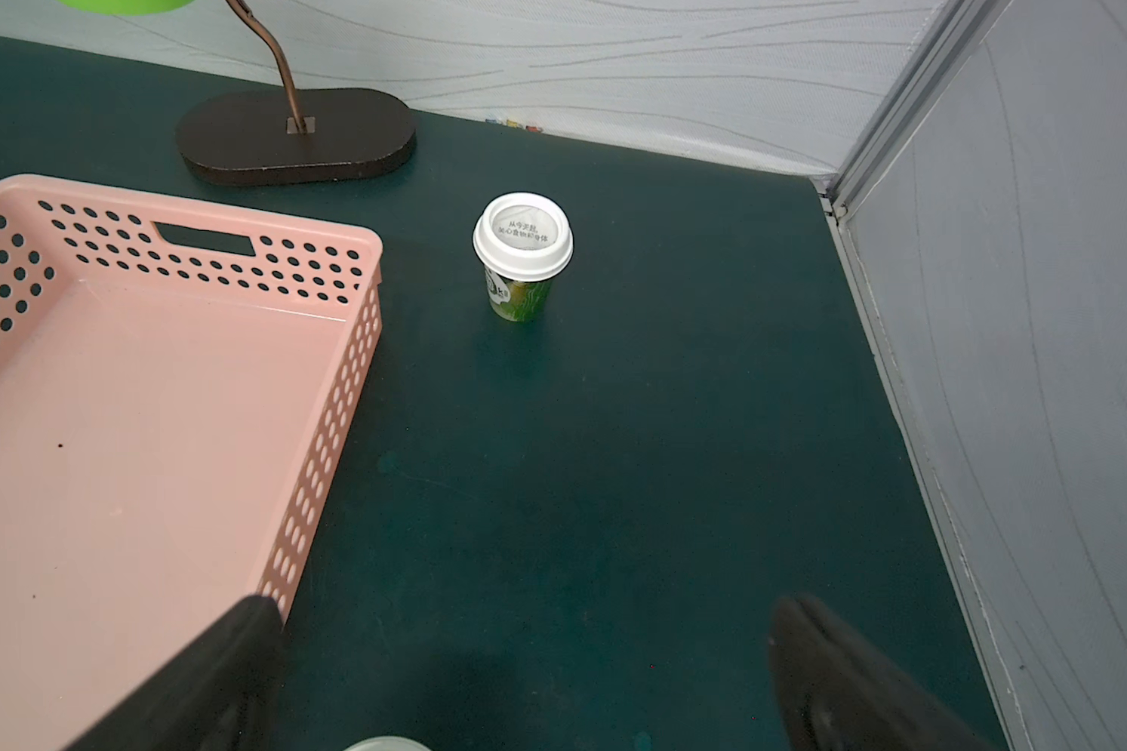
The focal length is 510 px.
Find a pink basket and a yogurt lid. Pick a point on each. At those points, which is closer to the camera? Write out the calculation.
Pink basket: pixel (61, 432), depth: about 32.6 cm
Yogurt lid: pixel (525, 234), depth: about 37.5 cm
Compare the depths: 32.6 < 37.5
Answer: pink basket
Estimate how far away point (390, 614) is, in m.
0.292
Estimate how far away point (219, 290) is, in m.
0.392
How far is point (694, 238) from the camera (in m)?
0.507
